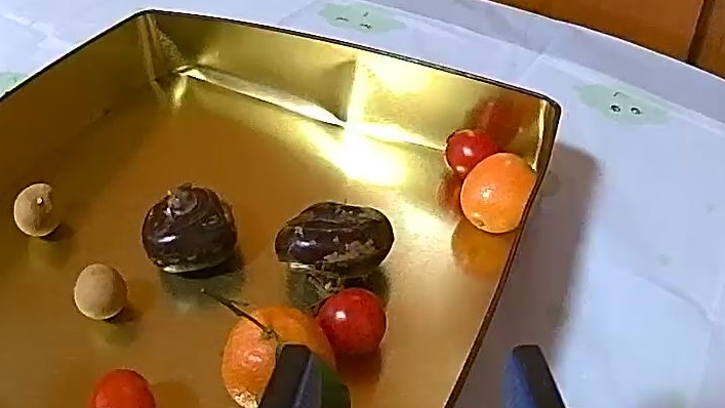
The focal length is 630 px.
**Question:** dist the red cherry tomato at (124,406) to the small orange fruit at (494,197)? Round it.
**Answer:** 18cm

**Question:** Is the width of the small orange fruit at (494,197) above 2cm? Yes or no?
**Answer:** Yes

**Question:** Quick one: the red cherry tomato at (124,406) or the small orange fruit at (494,197), which is farther out from the camera?
**Answer:** The small orange fruit

